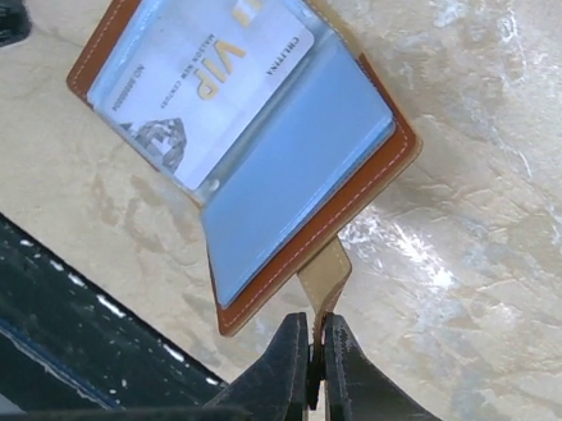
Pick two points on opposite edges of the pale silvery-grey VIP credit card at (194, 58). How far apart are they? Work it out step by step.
Physical size ~ 5.7 cm
Edge pixels: (150, 22), (259, 110)
Apparent size = sqrt((259 - 150)**2 + (110 - 22)**2) = 140 px
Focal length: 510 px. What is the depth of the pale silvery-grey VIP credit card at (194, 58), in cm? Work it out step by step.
Depth = focal length * physical size / apparent size = 510 * 5.7 / 140 = 20.8 cm
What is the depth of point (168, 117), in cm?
21.3
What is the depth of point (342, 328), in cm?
12.9
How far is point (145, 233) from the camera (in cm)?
25.3
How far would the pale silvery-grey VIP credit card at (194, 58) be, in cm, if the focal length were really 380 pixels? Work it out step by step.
Depth = focal length * physical size / apparent size = 380 * 5.7 / 140 = 15.5 cm
